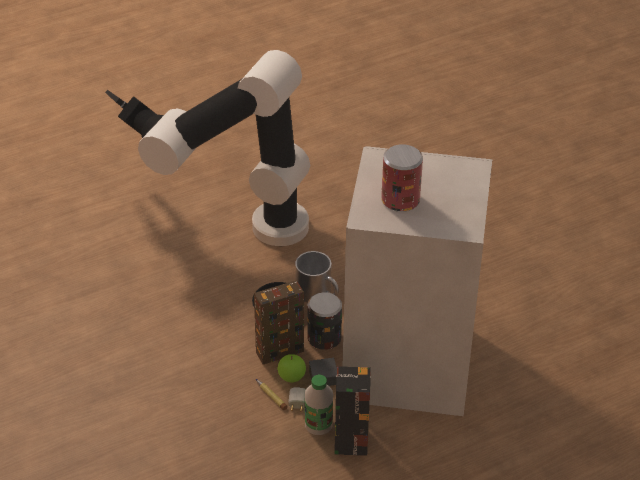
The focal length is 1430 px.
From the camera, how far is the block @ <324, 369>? The camera sees the block @ <324, 369> at a depth of 3.02 m.
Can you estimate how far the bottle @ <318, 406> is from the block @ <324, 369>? In the real scene, the block @ <324, 369> and the bottle @ <318, 406> are separated by 0.17 m, point to point.
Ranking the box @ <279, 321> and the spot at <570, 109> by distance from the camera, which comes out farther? When the box @ <279, 321> and the spot at <570, 109> are compared by camera distance, the farther is the spot at <570, 109>.
